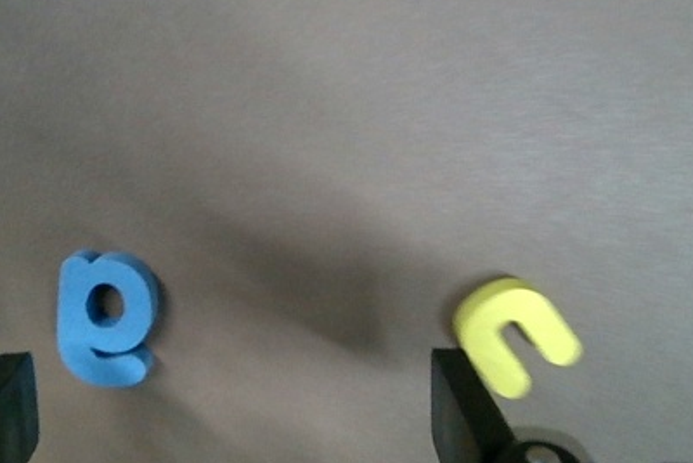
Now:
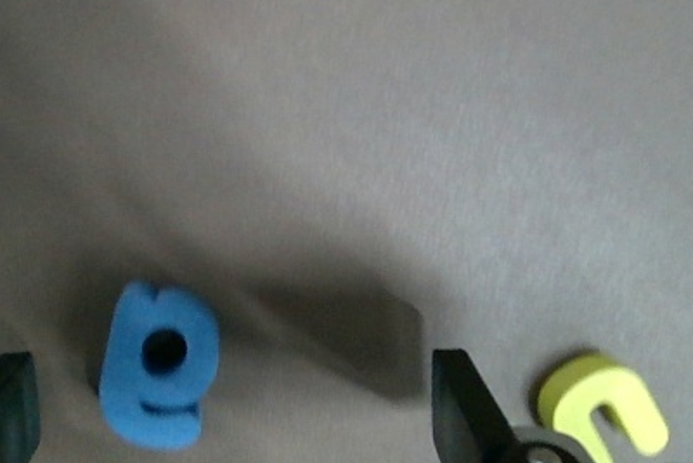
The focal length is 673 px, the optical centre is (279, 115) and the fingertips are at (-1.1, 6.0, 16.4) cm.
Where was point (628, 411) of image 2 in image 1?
[536, 328]
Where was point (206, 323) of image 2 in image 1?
[140, 280]
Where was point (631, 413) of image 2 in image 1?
[539, 330]
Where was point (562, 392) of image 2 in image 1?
[472, 314]
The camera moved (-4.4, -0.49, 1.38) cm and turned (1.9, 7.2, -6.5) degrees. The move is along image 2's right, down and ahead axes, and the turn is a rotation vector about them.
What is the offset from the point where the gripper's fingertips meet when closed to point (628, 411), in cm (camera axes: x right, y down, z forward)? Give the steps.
Same point in image 1: (536, 328)
Lens distortion: small
Without the rotation = (536, 328) rotated by (-1.9, -7.2, 6.5) degrees = (420, 367)
Shift in x = 420 - 628 = -208 px
Pixels from centre = 420 - 279 = 141 px
Depth = (focal length * move right - pixels from centre * move ahead) / shift = (673 * (-4.4) - 141 * 1.38) / (-208) = (-2961.2 - 194.58) / (-208) = -3155.78 / (-208) = 15.2 cm
Right of the camera: about 8.0 cm
Down from the camera: about 6.8 cm
Offset = (right, down, depth) - fingertips = (8.0, 6.8, 15.2) - (-1.1, 6.0, 16.4) = (9.1, 0.8, -1.2) cm
Between the fingers? no
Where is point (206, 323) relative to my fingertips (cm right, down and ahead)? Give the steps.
Same point in image 1: (140, 280)
Lens distortion: small
Without the rotation = (140, 280) rotated by (-1.9, -7.2, 6.5) degrees = (27, 288)
Shift in x = 27 - 206 = -179 px
Pixels from centre = 27 - 279 = -252 px
Depth = (focal length * move right - pixels from centre * move ahead) / shift = (673 * (-4.4) - (-252) * 1.38) / (-179) = (-2961.2 - (-347.76)) / (-179) = -2613.44 / (-179) = 14.6 cm
Right of the camera = (x - centre x) * depth / focal length = (206 - 279) * 14.6 / 673 = -1.6 cm
Down from the camera = (y - centre y) * depth / focal length = (323 - 115) * 14.6 / 673 = 4.5 cm
Offset = (right, down, depth) - fingertips = (-1.6, 4.5, 14.6) - (-1.1, 6.0, 16.4) = (-0.5, -1.5, -1.8) cm
Between the fingers? maybe
